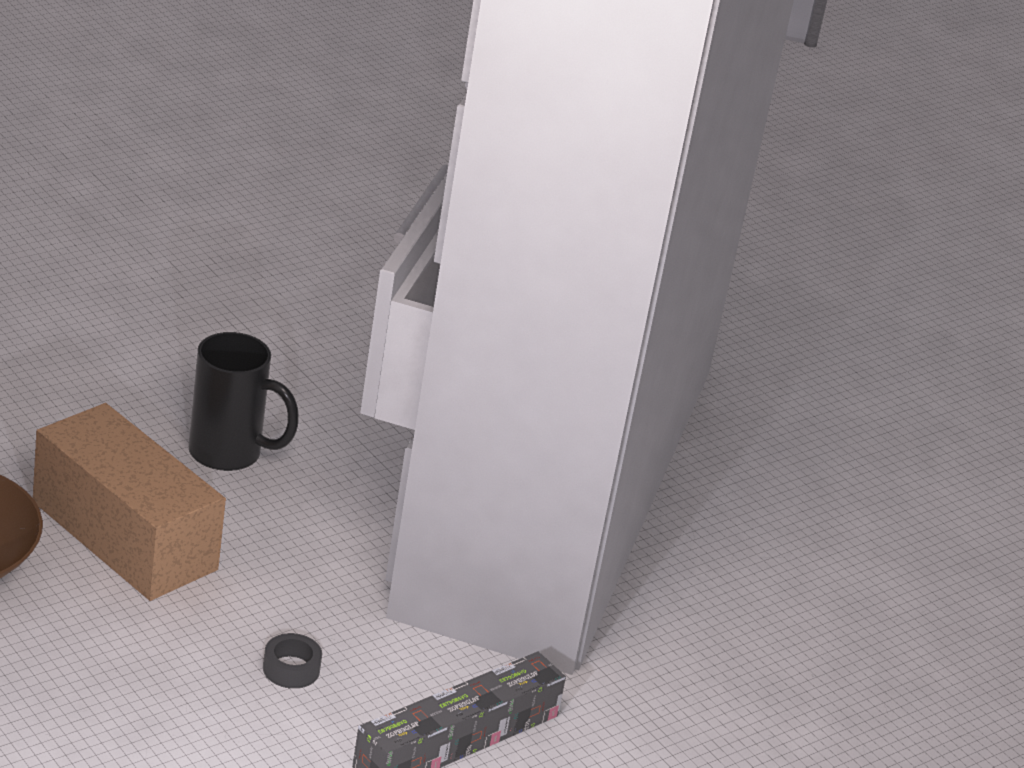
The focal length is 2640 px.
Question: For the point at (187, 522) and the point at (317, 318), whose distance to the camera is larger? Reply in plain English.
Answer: Between the point at (187, 522) and the point at (317, 318), the one lying at greater depth is the point at (317, 318).

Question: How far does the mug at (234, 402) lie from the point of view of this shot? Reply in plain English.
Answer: Measured from the camera, the mug at (234, 402) is 7.6 feet away.

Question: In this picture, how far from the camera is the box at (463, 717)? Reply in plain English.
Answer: The distance between the lens and the box at (463, 717) is 6.8 feet.

